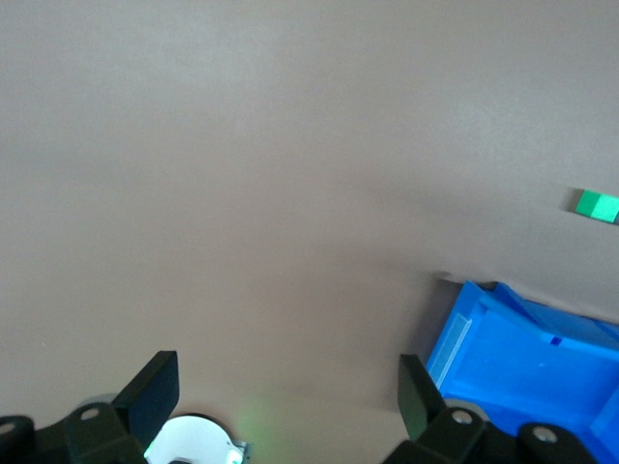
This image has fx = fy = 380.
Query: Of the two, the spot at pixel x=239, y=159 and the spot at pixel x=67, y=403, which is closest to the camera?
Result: the spot at pixel x=239, y=159
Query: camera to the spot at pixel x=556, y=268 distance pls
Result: 576 mm
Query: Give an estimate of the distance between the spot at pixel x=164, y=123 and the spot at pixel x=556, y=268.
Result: 621 mm
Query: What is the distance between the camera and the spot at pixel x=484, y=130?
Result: 518 mm
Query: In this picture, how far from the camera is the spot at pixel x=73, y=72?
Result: 497 mm
